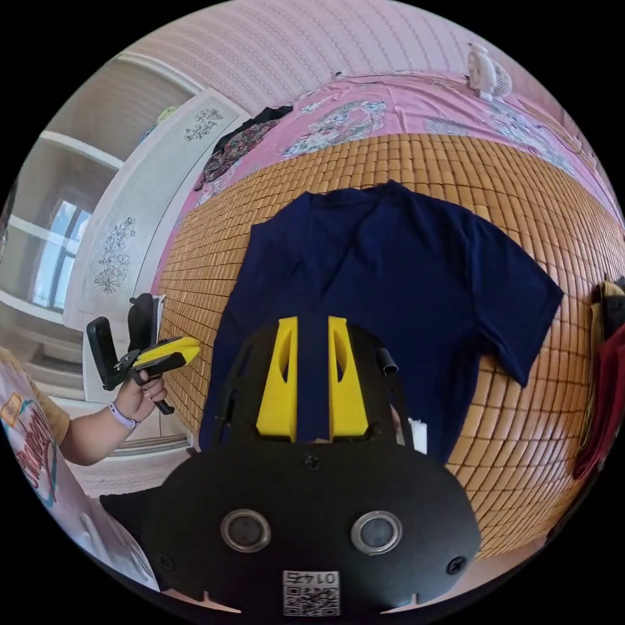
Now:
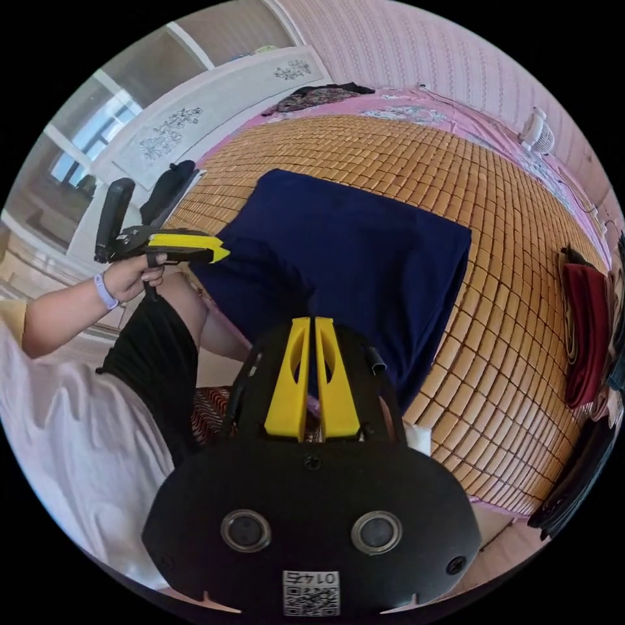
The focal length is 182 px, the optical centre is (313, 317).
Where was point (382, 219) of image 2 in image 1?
hidden
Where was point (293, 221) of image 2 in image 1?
hidden
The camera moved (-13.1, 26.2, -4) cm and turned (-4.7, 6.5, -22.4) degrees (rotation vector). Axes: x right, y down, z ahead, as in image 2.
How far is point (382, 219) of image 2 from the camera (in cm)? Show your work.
Same point in image 1: hidden, so can't triangulate
Estimated depth ≈ 23.9 cm
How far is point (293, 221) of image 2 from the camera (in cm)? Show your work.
Same point in image 1: hidden, so can't triangulate
Estimated depth ≈ 28.9 cm
